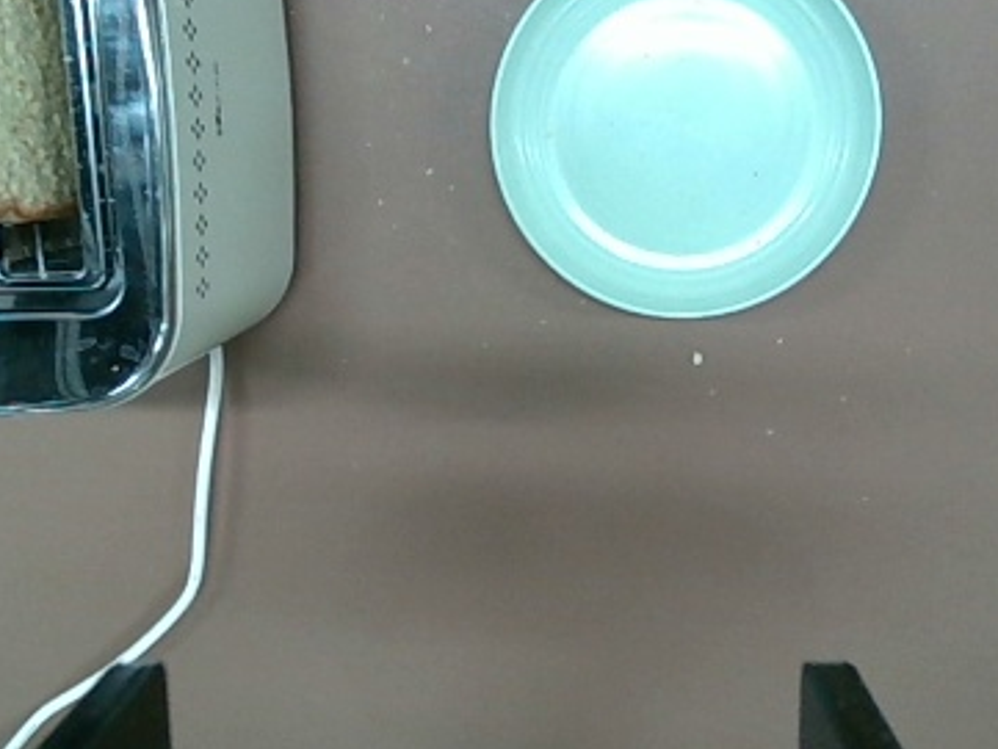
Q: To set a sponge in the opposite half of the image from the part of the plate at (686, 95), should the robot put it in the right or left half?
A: Left
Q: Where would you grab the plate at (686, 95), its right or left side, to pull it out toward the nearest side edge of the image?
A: Right
